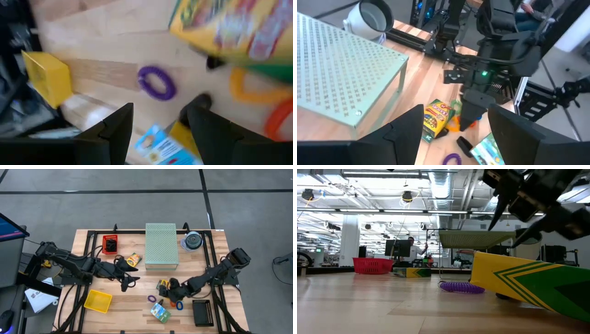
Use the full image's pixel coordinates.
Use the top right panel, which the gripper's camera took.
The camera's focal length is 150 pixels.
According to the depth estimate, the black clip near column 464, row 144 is 39 cm from the camera.
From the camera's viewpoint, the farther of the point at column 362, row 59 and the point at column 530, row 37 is the point at column 362, row 59.
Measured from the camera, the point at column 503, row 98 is 53 cm away.
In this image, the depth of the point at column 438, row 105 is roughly 44 cm.
